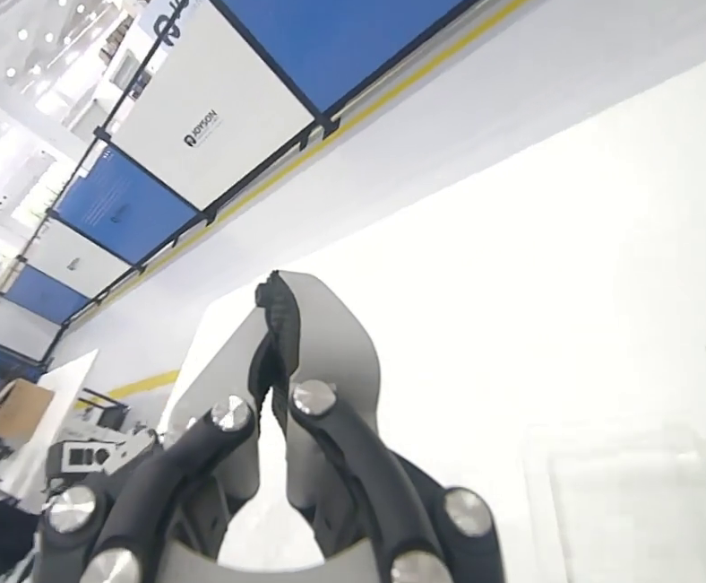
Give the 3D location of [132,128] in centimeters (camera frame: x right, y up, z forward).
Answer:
(-162.0, 118.5, 274.2)

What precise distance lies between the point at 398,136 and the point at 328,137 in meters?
0.743

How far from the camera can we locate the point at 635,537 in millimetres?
275

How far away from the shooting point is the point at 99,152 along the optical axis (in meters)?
2.919

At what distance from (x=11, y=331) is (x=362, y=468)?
5.657 m

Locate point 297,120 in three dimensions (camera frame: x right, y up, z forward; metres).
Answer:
(-0.387, 1.143, 2.667)

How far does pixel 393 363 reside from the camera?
18.87 inches

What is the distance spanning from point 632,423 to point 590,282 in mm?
126

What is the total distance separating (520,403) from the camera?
367mm

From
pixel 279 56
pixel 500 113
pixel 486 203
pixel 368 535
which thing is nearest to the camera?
pixel 368 535

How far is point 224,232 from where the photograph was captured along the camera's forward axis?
3.119 m

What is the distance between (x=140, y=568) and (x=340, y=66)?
2.695 m

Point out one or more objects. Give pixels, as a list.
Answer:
- clear plastic tray (634, 500)

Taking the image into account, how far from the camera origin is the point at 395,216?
622 mm

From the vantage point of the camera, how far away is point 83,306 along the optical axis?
4.358 meters

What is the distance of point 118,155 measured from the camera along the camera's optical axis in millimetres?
2911

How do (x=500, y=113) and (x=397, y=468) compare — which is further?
(x=500, y=113)

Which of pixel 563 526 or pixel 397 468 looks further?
pixel 563 526
